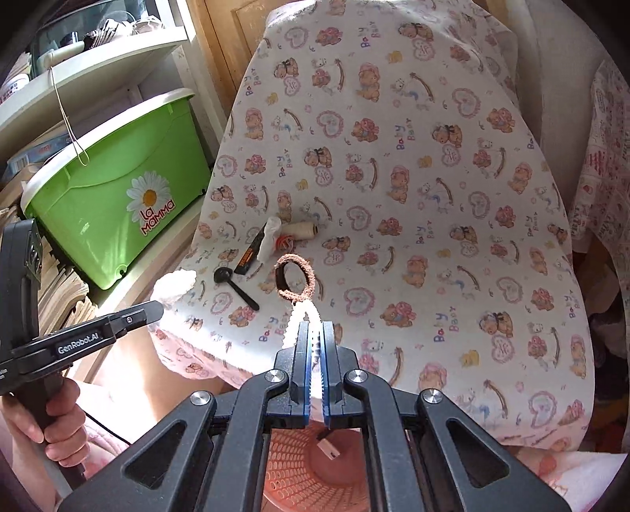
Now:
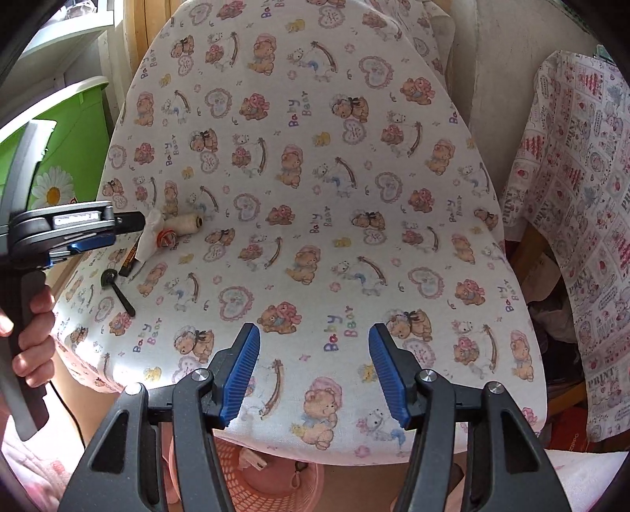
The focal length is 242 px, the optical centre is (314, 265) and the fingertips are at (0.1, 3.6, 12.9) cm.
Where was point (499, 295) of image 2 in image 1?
[565, 303]
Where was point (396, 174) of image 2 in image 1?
[485, 193]
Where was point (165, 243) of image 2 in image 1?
[283, 247]
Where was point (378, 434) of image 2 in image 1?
[470, 408]
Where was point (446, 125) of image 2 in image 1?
[524, 150]
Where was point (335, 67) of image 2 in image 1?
[433, 98]
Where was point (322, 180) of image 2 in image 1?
[425, 197]
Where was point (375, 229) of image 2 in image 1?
[469, 242]
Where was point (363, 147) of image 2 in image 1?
[458, 169]
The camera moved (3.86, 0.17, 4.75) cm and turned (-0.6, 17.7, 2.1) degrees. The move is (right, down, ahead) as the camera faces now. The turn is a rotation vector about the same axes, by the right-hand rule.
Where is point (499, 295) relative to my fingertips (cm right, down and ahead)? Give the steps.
Same point in image 1: (565, 303)
Lens distortion: too large to triangulate
Depth by eye ~ 18.1 cm
Right of the camera ~ 17.7 cm
Down from the camera ~ 2.8 cm
From the fingertips = (right, down, depth) - fingertips = (17.7, 2.8, 18.1) - (0.1, 3.6, 12.9) = (17.6, -0.8, 5.2) cm
Would closing now pinch that exact spot? no
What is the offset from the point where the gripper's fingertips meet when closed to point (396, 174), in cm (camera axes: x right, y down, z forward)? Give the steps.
Same point in image 1: (485, 193)
Lens distortion: too large to triangulate
Depth by eye ~ 25.2 cm
Right of the camera ~ 9.4 cm
Down from the camera ~ -10.4 cm
From the fingertips = (right, down, depth) - fingertips = (9.4, -10.4, 25.2) - (0.1, 3.6, 12.9) = (9.3, -14.0, 12.3) cm
Would closing now pinch that exact spot? no
